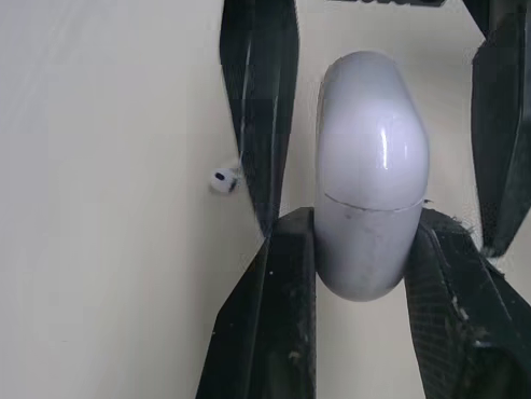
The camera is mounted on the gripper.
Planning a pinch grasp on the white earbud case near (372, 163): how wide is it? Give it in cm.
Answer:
2.0 centimeters
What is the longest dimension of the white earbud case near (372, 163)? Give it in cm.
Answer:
4.9 centimeters
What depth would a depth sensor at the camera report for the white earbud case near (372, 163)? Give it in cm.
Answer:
7.0 centimeters
